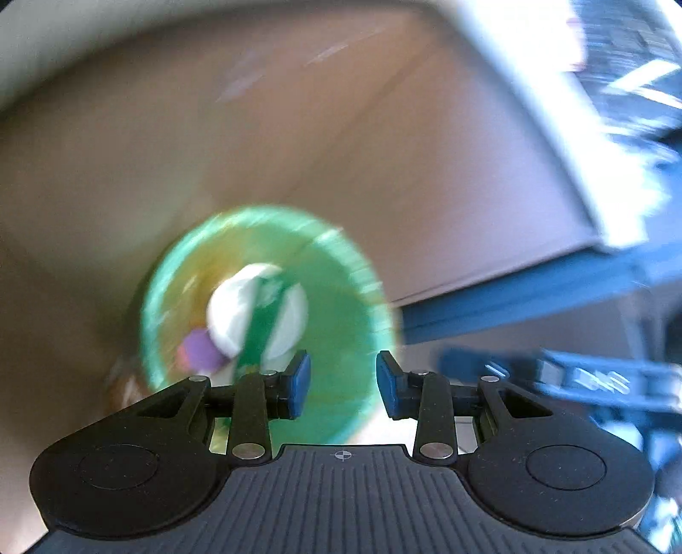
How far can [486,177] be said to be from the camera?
1.373 feet

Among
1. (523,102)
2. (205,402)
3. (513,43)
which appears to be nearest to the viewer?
(205,402)

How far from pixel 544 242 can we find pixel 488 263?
0.395ft

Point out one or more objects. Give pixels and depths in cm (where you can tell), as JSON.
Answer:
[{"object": "green bin", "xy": [341, 307]}, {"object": "cardboard box", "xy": [341, 127], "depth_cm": 47.4}]

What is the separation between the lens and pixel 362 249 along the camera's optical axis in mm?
682

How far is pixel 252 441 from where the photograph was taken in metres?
0.06

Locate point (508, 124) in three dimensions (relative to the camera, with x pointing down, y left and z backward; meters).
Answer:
(-0.201, -0.214, -0.338)

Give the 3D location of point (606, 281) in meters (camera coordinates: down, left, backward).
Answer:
(0.001, -0.436, -0.397)

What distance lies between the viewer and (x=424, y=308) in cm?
78.6

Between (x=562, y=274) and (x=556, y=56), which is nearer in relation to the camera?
(x=556, y=56)

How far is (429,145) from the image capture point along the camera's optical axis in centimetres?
42.7

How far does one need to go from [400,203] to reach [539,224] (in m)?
0.24

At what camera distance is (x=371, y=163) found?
503 mm

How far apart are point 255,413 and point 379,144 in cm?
47.2

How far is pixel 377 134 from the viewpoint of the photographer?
0.45m

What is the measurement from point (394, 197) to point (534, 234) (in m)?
0.25

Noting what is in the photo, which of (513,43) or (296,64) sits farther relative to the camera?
(513,43)

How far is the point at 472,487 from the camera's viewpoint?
0.05m
